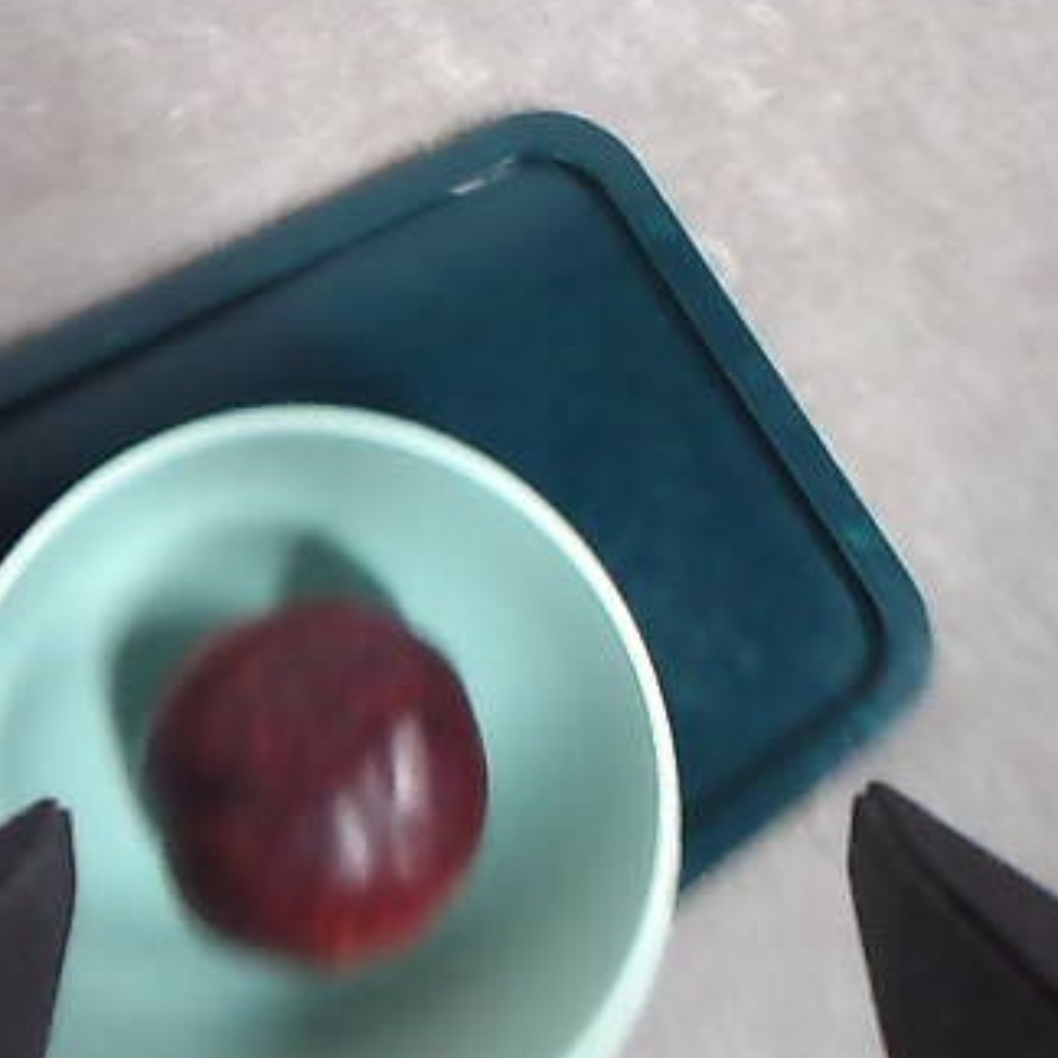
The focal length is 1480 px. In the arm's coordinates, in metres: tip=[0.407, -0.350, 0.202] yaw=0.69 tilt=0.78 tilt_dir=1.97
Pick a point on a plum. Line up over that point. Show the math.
Plum: at (318, 782)
Spot straight below the gripper: (257, 955)
Gap right in the image ~ 0.005 m
Gap up in the image ~ 0.025 m
Image right, in the arm's axes = (cos(yaw), sin(yaw)) = (cos(0.69), sin(0.69)) = (0.771, 0.637)
Image up, in the arm's axes = (-sin(yaw), cos(yaw)) = (-0.637, 0.771)
Move = gap right * image right + gap up * image up = 0.005 * (0.771, 0.637) + 0.025 * (-0.637, 0.771) = (-0.012, 0.022) m
Goal = tip + move = (0.407, -0.350) + (-0.012, 0.022) = (0.395, -0.328) m
Length of the move = sqrt((-0.012)**2 + 0.022**2) = 0.025 m
Lined up to begin with (within 0.02 m)? 0.025 >= 0.02, so no
